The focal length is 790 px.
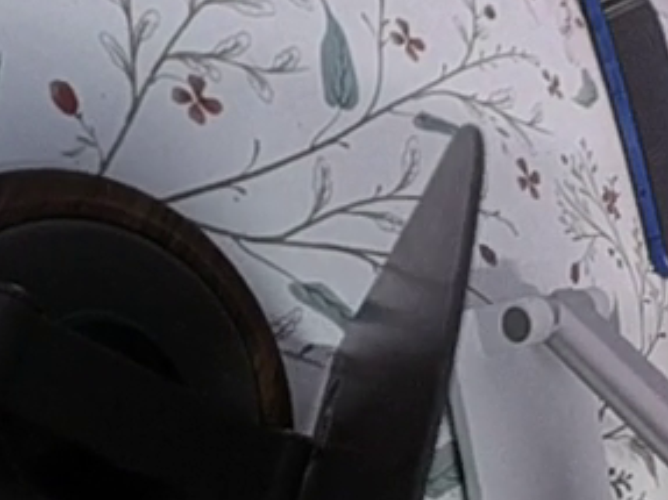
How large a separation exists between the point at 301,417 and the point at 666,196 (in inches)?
8.63

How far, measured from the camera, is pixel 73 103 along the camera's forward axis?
0.154 m

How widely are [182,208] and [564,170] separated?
164 mm

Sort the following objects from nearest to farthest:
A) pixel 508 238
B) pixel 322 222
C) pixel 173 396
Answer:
pixel 173 396 < pixel 322 222 < pixel 508 238

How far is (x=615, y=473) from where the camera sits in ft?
0.833

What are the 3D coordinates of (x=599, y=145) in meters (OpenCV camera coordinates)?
(0.107, -0.041, 0.306)

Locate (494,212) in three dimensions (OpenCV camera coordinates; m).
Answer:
(0.049, -0.011, 0.241)

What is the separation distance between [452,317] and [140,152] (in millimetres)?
97

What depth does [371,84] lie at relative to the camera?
21.9 centimetres

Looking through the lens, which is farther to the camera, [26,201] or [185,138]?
[185,138]

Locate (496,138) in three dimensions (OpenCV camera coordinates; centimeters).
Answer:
(5.4, -3.6, 25.4)

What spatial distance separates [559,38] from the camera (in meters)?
0.312

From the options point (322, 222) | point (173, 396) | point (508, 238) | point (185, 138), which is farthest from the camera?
point (508, 238)

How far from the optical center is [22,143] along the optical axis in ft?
0.471

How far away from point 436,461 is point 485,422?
16mm

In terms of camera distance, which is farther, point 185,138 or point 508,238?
point 508,238

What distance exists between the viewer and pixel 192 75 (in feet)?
0.579

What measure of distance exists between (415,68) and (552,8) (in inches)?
4.56

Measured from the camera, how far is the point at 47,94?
0.150 m

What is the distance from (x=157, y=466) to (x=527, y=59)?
22.2 centimetres

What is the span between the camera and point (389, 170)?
213 millimetres

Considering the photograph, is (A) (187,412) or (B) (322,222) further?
(B) (322,222)

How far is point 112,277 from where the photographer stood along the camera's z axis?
0.444ft
